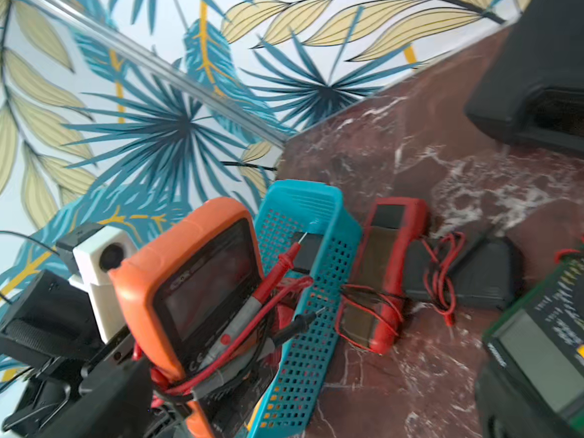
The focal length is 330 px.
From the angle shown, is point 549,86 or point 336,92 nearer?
point 549,86

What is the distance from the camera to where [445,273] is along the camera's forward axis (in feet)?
1.134

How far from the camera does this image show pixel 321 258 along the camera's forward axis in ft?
1.441

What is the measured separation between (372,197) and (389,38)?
0.886 feet

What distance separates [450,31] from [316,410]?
22.99 inches

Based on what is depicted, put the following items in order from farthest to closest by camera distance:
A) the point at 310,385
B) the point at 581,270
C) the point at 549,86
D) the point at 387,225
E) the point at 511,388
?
the point at 310,385, the point at 387,225, the point at 549,86, the point at 581,270, the point at 511,388

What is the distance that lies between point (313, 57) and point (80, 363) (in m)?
0.605

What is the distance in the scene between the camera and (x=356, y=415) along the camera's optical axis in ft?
1.442

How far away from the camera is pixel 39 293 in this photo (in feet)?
0.983

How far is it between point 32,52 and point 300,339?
32.30 inches

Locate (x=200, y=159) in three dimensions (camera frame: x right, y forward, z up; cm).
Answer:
(-25.0, 92.8, 15.8)

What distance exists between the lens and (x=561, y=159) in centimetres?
32.9

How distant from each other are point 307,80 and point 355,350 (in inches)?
21.22

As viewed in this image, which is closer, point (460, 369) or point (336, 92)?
point (460, 369)

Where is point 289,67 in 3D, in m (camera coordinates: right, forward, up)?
(-0.004, 0.731, 0.319)

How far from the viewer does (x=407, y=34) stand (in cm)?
55.0

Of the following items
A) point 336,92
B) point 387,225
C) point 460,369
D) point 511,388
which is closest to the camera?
point 511,388

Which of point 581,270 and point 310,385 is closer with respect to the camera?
point 581,270

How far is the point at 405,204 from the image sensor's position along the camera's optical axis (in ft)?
1.446

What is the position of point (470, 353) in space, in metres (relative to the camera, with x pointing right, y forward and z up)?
(0.182, 0.346, -0.125)

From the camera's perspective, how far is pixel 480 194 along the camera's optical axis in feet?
1.292

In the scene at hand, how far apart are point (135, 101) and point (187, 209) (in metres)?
0.287

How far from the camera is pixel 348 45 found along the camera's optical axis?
2.017 feet
